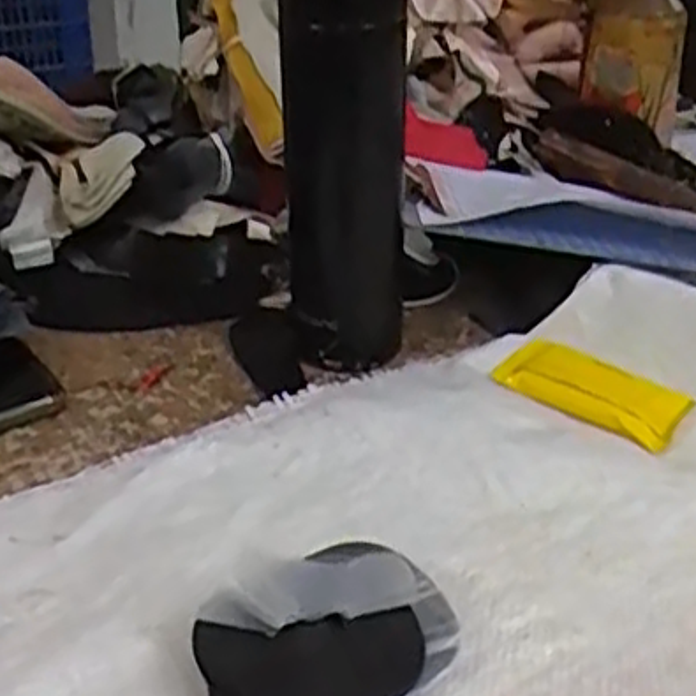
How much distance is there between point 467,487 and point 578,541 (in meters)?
0.058

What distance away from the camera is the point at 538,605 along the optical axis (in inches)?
17.04

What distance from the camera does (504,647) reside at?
41.4cm

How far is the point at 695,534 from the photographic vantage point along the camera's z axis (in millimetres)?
472

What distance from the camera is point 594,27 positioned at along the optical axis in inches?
31.10

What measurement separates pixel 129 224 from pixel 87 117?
0.477 feet

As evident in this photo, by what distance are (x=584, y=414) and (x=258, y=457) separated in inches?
6.83

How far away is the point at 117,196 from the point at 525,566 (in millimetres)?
391

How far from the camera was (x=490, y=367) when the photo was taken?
58.5 centimetres

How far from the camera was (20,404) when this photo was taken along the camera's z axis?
540mm

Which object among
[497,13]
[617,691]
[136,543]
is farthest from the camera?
[497,13]

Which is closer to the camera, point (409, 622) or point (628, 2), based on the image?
point (409, 622)

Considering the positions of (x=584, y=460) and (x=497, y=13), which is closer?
(x=584, y=460)

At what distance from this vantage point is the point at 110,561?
44.9 centimetres

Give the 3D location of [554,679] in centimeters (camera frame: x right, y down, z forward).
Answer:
(7.9, 12.7, 39.8)

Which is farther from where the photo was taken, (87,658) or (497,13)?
(497,13)

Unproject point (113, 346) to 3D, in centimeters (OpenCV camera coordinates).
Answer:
(-13.9, -0.1, 61.3)

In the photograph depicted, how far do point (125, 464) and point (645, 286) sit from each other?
0.311 metres

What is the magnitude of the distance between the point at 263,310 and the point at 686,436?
0.878 ft

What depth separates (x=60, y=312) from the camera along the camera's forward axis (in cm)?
62.8

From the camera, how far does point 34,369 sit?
563 millimetres

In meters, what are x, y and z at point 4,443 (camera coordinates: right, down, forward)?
(-0.174, 0.048, 0.524)

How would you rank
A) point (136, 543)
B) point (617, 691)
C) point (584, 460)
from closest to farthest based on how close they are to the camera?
1. point (617, 691)
2. point (136, 543)
3. point (584, 460)
